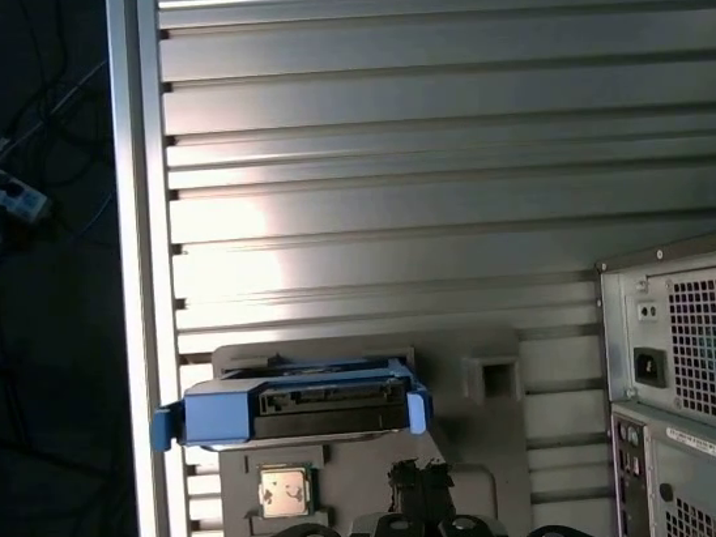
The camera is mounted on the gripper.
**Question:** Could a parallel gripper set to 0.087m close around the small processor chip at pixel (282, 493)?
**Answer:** Yes

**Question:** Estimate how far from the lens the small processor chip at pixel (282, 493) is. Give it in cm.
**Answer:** The small processor chip at pixel (282, 493) sits about 34.8cm away.

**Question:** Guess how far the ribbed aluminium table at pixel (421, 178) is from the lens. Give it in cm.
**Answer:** The camera is 37.4cm from the ribbed aluminium table at pixel (421, 178).

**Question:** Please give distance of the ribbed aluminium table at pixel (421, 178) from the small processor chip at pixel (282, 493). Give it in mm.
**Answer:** Estimated: 240mm.

